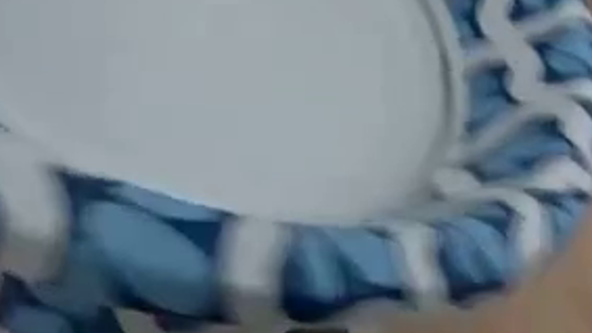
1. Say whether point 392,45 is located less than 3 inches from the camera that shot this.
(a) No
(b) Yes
a
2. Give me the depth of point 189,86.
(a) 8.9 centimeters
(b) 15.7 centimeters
b
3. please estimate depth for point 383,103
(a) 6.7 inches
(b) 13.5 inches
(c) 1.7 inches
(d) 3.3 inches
a
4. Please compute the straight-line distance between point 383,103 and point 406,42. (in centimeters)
2.1 centimeters.
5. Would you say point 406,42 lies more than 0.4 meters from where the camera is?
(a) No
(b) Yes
a
